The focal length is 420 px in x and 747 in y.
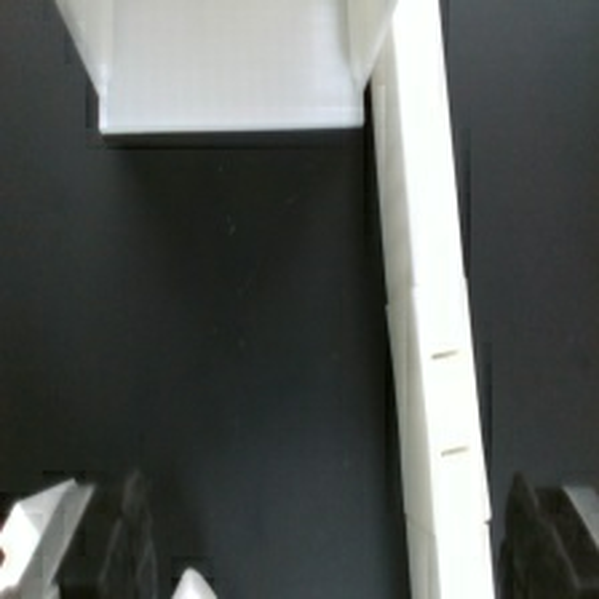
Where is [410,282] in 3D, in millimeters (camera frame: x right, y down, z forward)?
(41, -3, 161)

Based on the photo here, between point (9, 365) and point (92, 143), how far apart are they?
0.192 feet

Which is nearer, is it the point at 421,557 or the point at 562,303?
the point at 421,557

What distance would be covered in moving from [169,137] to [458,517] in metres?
0.143

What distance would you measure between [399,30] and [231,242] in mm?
84

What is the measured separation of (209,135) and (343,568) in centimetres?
11.8

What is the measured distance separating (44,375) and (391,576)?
5.81 inches

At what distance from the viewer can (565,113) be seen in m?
0.208

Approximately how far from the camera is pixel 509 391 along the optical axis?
192mm

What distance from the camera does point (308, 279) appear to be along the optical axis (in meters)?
0.184

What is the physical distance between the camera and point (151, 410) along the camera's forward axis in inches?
6.72

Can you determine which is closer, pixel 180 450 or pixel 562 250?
pixel 180 450

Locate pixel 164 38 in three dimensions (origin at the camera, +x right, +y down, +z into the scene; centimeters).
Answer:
(-5.9, -6.1, 18.1)

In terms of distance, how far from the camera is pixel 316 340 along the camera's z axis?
18.2 centimetres

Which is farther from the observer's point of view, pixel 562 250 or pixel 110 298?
pixel 562 250

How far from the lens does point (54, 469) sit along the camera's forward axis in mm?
164

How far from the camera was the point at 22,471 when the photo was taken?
162mm

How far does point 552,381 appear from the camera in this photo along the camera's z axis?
0.196 meters

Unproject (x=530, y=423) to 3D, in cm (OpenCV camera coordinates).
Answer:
(10.3, 3.3, 19.3)

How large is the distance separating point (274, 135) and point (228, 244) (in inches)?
1.35

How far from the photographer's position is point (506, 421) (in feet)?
0.627
